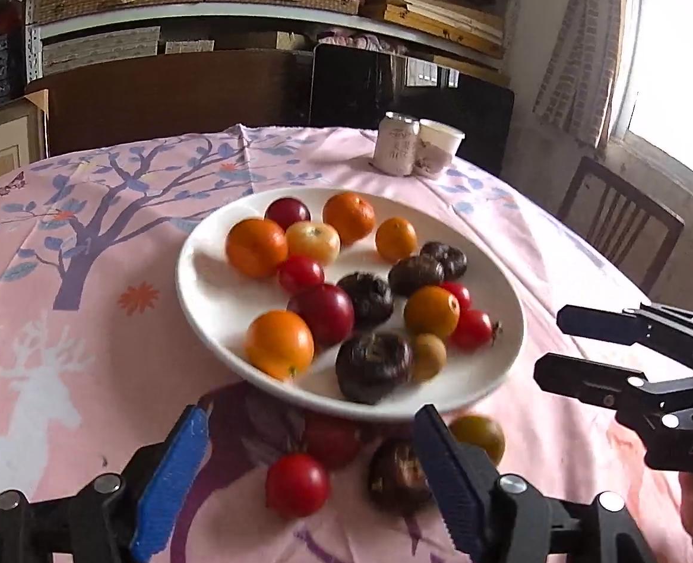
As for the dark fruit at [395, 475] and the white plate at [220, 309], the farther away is the white plate.
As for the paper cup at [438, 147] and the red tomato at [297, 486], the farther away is the paper cup.
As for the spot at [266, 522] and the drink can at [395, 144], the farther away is the drink can at [395, 144].
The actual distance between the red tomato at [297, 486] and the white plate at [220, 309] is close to 13 cm.
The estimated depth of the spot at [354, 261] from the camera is 32 cm.
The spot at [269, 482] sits 14 cm from the camera.
